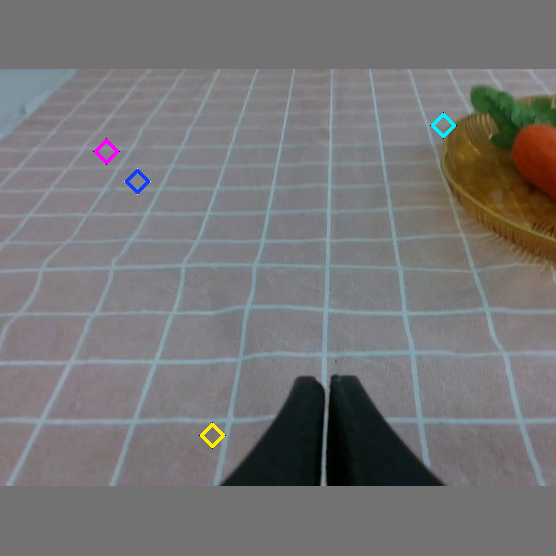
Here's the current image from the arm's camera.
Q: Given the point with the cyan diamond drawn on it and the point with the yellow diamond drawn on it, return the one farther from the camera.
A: the point with the cyan diamond drawn on it
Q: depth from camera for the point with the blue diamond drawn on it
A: 45.2 centimeters
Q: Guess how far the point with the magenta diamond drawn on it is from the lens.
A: 49.9 centimeters
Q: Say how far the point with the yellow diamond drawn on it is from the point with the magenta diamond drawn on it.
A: 33.6 centimeters
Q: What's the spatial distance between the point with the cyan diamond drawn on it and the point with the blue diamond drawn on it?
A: 29.2 centimeters
